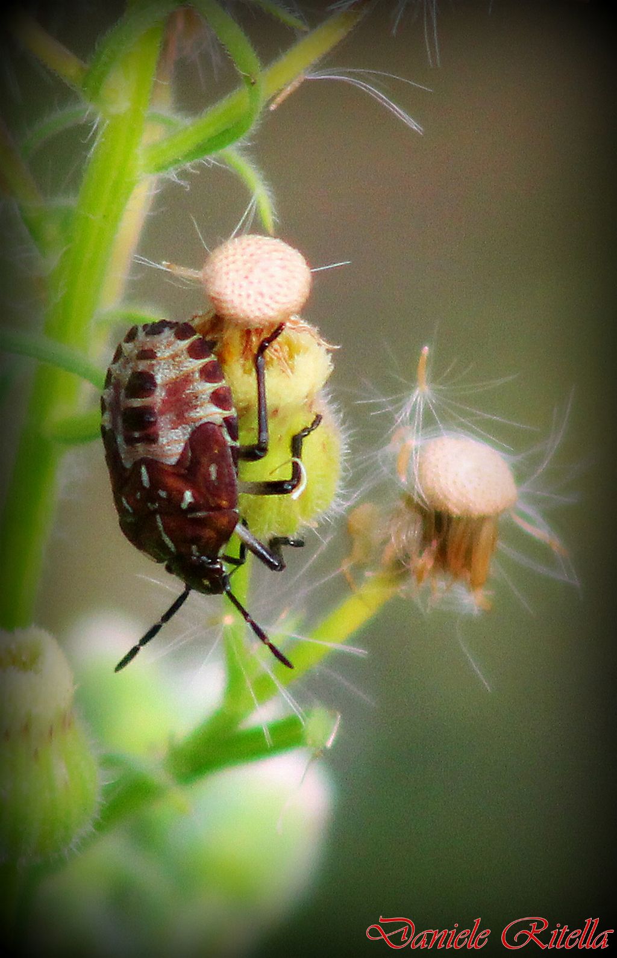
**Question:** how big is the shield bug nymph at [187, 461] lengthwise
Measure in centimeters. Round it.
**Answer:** 1 centimeter

